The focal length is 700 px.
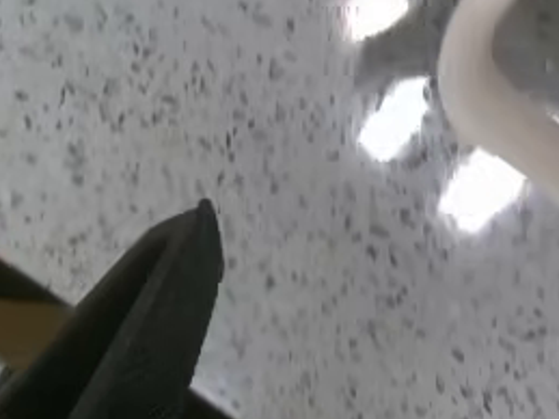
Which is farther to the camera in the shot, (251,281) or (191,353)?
(251,281)

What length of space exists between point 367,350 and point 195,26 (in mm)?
99

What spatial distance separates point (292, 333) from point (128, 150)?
6.9cm

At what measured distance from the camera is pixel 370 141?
0.171 m

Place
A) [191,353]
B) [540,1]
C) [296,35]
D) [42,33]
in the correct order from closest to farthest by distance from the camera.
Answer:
[191,353]
[540,1]
[296,35]
[42,33]

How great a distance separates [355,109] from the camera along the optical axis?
6.66 inches

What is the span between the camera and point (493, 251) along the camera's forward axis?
172mm

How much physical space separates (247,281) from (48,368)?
11.1cm

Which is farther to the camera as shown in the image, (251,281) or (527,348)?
(251,281)

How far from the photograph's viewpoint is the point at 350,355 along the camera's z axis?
0.674ft

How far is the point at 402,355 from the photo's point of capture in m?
0.198

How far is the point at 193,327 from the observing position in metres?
0.121

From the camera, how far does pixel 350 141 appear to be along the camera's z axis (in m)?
0.174

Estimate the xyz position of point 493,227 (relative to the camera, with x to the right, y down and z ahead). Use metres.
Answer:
(0.053, 0.004, 0.169)

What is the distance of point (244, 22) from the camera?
6.73 inches

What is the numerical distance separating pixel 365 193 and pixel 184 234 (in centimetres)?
6.9

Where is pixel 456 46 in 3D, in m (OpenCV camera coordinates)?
(0.030, -0.027, 0.116)

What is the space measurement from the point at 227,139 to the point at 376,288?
0.182ft

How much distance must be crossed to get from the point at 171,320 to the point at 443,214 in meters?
0.085

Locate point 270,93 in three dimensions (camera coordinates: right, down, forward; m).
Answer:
(-0.001, -0.028, 0.176)

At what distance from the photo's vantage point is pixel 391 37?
0.158 meters

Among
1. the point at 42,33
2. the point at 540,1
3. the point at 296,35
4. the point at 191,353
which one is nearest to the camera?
the point at 191,353

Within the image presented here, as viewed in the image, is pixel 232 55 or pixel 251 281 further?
pixel 251 281
